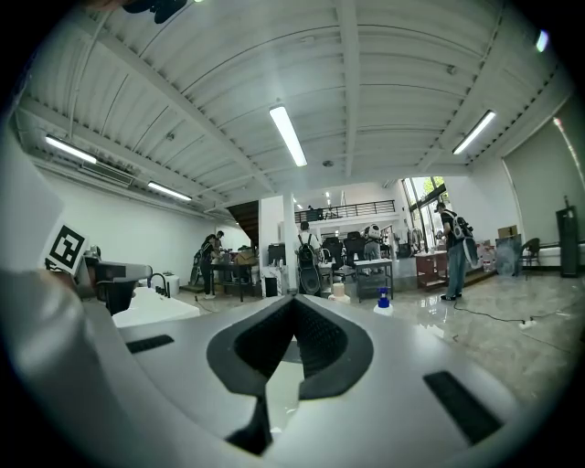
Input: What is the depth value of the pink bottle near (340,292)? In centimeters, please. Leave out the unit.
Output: 36.0
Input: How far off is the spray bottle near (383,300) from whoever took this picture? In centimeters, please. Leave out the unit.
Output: 31.9
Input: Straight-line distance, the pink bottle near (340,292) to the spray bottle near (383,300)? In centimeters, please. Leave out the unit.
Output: 12.5
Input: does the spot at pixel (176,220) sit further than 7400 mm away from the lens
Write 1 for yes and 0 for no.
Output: 0
